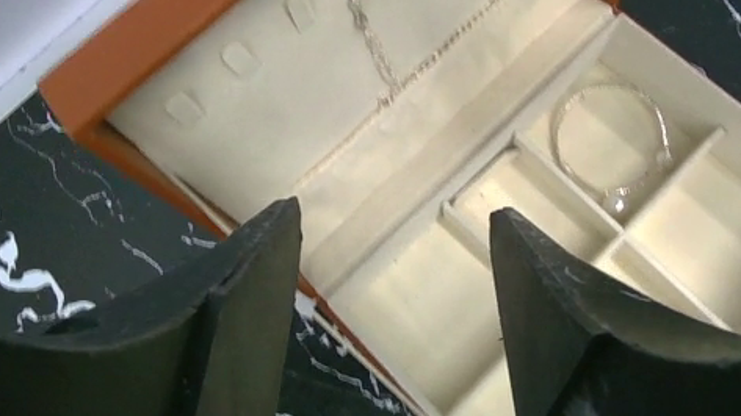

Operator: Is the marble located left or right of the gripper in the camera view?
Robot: left
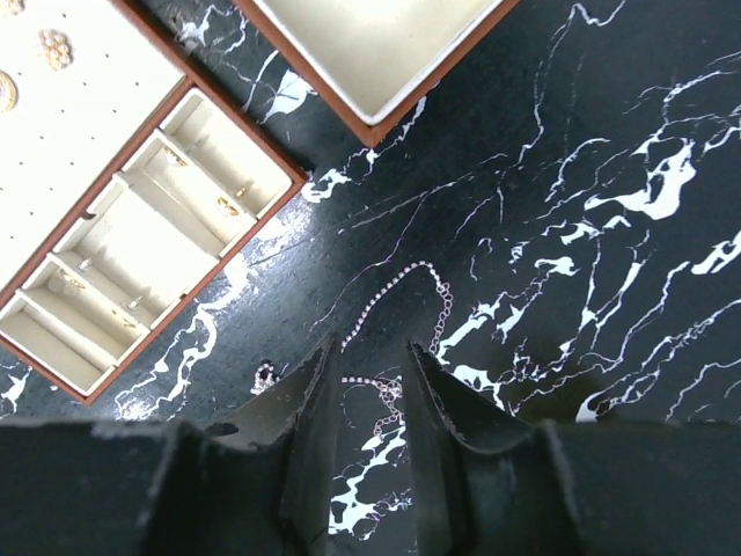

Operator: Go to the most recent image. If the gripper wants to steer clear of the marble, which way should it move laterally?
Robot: left
